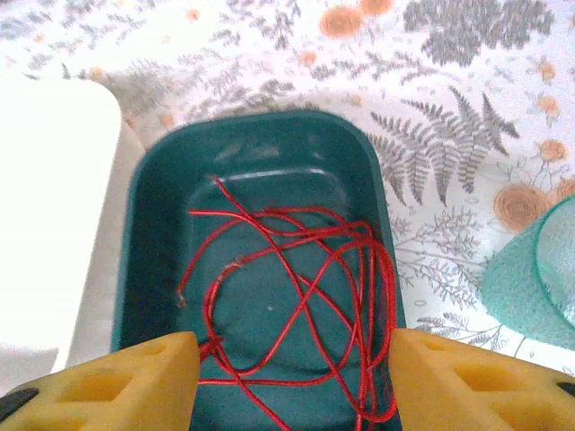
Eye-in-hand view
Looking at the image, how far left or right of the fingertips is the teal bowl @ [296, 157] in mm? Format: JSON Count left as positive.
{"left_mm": -6}
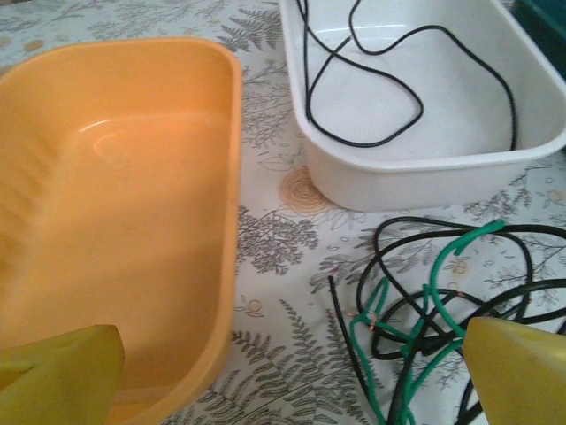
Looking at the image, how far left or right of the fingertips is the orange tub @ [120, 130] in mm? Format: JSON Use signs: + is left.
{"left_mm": 137}
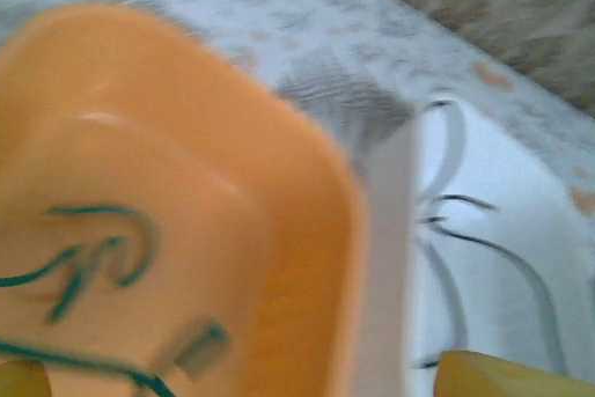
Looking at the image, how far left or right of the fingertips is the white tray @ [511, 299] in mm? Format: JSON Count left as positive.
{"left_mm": -204}
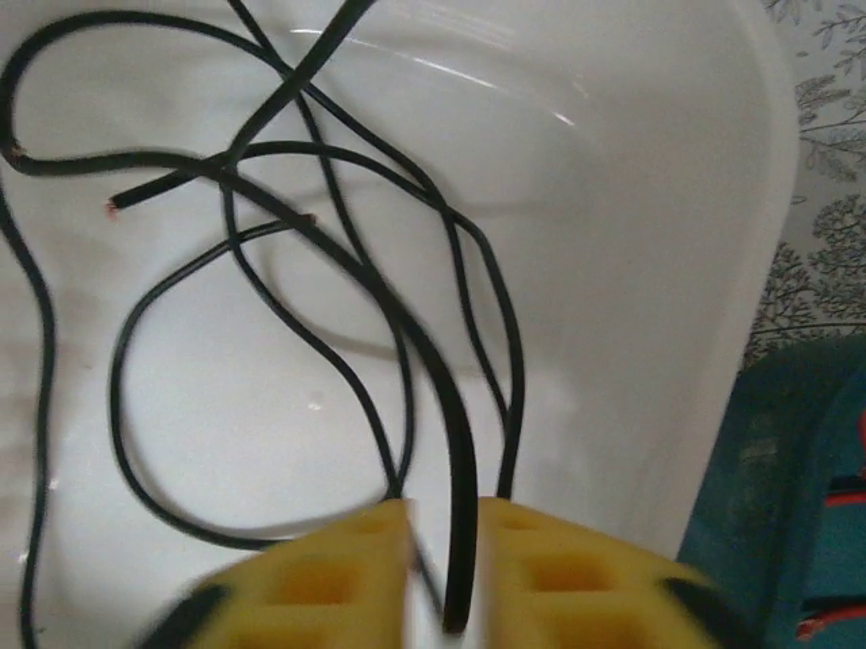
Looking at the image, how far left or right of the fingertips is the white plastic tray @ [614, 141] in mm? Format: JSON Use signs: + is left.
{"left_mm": -55}
